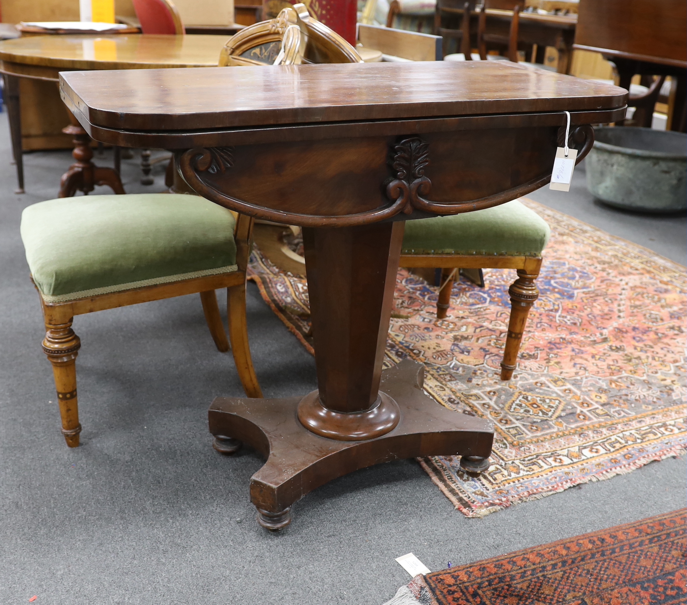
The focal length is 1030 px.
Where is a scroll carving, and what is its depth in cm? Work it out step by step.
Position in the image: (396, 186)
Edge pixels: (197, 190), (582, 159)
Size in the image = √((582 − 197)² + (190 − 159)²) = 386 px
Physical size ≈ 57.4 cm
Depth = focal length × physical size ÷ size in the image = 1030 × 57.4 ÷ 386 = 153.2 cm
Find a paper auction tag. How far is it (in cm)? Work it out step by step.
Position in the image: (562, 169)
Edge pixels: (558, 190), (568, 147)
Size in the image = √((568 − 558)² + (190 − 147)²) = 44 px
Physical size ≈ 6.9 cm
Depth = focal length × physical size ÷ size in the image = 1030 × 6.9 ÷ 44 = 161.5 cm
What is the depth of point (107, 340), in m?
2.348
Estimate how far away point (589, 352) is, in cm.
235.4
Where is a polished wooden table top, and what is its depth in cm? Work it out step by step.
Position in the image: (325, 94)
Edge pixels: (65, 98), (622, 90)
Size in the image = √((622 − 65)² + (98 − 90)²) = 557 px
Physical size ≈ 84.0 cm
Depth = focal length × physical size ÷ size in the image = 1030 × 84.0 ÷ 557 = 155.3 cm
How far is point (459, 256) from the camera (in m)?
2.038
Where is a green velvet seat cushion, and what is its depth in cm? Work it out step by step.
Position in the image: (124, 243)
Edge pixels: (27, 249), (233, 234)
Size in the image = √((233 − 27)² + (249 − 234)²) = 207 px
Physical size ≈ 36.9 cm
Depth = focal length × physical size ÷ size in the image = 1030 × 36.9 ÷ 207 = 183.6 cm
